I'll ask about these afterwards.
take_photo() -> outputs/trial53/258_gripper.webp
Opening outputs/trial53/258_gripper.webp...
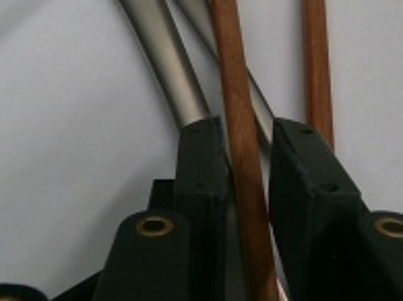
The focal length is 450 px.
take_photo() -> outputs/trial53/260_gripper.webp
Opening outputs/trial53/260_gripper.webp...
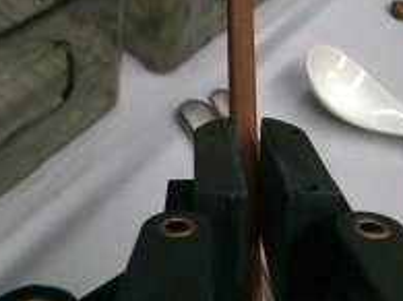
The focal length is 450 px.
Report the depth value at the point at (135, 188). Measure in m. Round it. ~0.19 meters
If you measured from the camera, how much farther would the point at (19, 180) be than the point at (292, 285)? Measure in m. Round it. ~0.10 meters
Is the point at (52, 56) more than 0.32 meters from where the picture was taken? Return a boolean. False
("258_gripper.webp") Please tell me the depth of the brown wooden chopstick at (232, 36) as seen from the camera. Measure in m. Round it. ~0.14 meters
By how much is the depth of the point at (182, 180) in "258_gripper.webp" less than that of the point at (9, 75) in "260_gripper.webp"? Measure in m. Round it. 0.06 meters
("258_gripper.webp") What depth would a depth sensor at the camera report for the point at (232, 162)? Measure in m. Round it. ~0.10 meters
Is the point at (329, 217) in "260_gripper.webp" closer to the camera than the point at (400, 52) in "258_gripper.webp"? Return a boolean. True
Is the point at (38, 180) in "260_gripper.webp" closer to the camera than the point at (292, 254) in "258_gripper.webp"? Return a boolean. False
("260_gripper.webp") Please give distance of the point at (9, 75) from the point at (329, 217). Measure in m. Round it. ~0.11 meters
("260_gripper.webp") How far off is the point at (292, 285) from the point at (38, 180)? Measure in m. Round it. ~0.13 meters
